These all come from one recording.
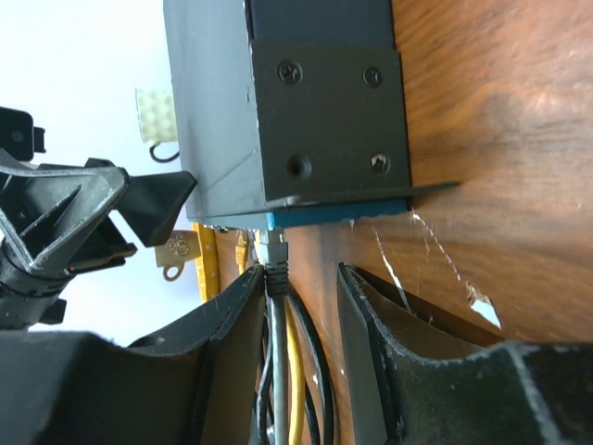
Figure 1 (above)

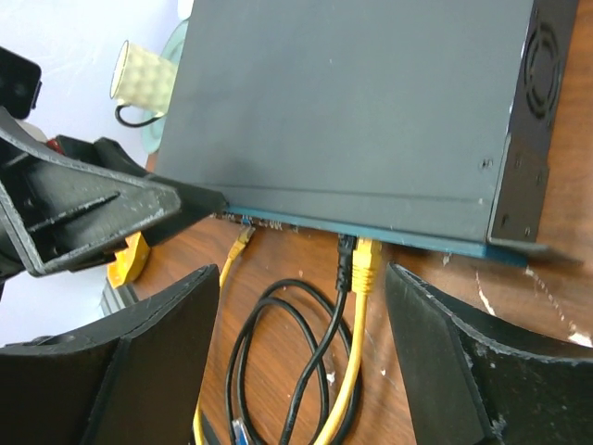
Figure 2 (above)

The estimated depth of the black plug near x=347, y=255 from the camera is 201 mm.
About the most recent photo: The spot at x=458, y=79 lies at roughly 152 mm from the camera.
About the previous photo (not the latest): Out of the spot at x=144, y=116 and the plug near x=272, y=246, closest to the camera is the plug near x=272, y=246.
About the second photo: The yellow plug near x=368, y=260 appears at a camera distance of 188 mm.
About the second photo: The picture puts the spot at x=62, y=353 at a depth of 56 mm.
